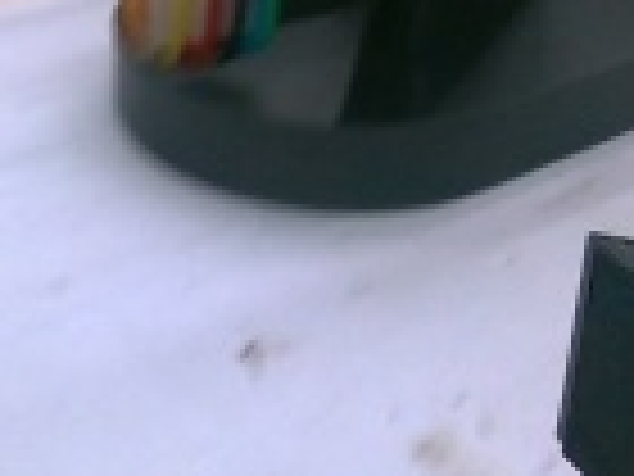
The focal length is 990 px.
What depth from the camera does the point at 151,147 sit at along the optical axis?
316mm

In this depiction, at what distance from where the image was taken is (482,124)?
0.30 meters

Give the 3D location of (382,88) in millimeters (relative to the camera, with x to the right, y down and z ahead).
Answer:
(18, -45, 310)

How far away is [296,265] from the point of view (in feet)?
0.92

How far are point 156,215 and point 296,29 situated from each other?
0.487 ft

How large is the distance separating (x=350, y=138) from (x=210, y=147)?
0.141 ft

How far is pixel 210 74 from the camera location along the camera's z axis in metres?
0.38

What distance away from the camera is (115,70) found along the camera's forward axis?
326 mm

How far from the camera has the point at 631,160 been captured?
34.3cm

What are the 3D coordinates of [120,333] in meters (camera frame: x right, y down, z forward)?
(-0.052, 0.025, 0.250)

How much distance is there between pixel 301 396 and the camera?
0.24 meters

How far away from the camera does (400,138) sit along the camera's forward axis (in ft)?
0.95

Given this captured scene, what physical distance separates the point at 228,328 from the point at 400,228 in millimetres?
70

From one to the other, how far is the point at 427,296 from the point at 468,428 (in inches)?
1.96

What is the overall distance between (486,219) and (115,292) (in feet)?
0.38

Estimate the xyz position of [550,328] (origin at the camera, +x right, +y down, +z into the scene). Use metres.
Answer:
(0.059, 0.024, 0.267)

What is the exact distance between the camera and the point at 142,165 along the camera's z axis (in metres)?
0.32
